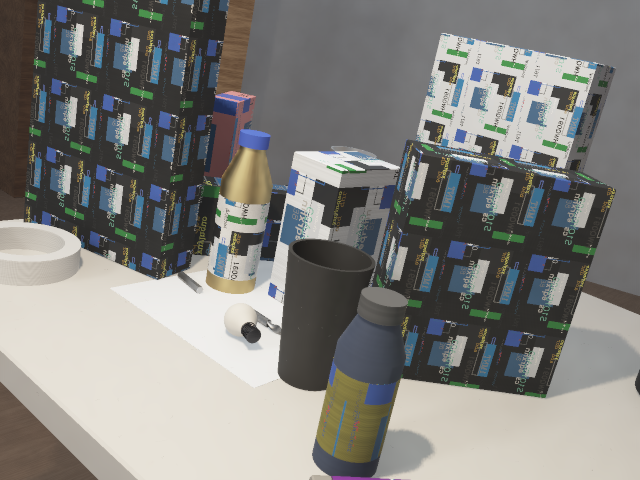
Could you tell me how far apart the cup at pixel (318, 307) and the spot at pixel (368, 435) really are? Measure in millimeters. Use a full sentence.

The real-world distance between the cup at pixel (318, 307) and the spot at pixel (368, 435) is approximately 112 millimeters.

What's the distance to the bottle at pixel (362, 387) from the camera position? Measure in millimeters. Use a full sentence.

The distance between the lens and the bottle at pixel (362, 387) is 422 millimeters.

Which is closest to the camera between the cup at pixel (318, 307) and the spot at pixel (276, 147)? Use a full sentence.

In the comparison between the cup at pixel (318, 307) and the spot at pixel (276, 147), the closer to the camera is the cup at pixel (318, 307).

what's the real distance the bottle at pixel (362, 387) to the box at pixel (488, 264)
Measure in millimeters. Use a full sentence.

A straight line from the bottle at pixel (362, 387) to the box at pixel (488, 264) would be 193 millimeters long.

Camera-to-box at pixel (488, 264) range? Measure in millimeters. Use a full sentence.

The camera sees the box at pixel (488, 264) at a depth of 561 millimeters.

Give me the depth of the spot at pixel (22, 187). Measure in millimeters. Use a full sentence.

The range from the camera to the spot at pixel (22, 187) is 3258 millimeters.

